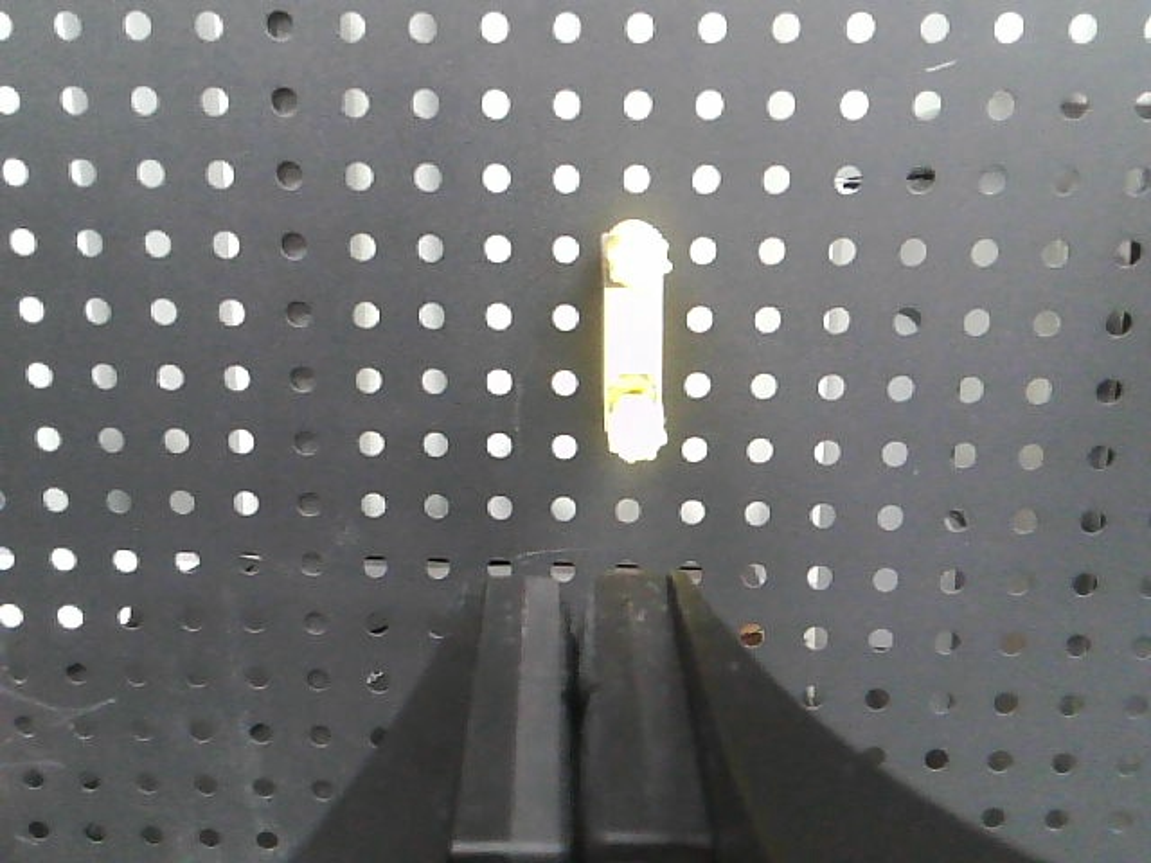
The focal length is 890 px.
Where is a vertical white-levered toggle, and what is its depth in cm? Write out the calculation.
Pixel: (633, 340)
Opposite edges: (603, 341), (662, 341)
Apparent size = 662 - 603 = 59 px
Real size ~ 1.4 cm
Depth = focal length * real size / apparent size = 890 * 1.4 / 59 = 21.1 cm
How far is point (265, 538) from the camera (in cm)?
22.0
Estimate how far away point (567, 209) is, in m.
0.205
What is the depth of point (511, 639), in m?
0.098
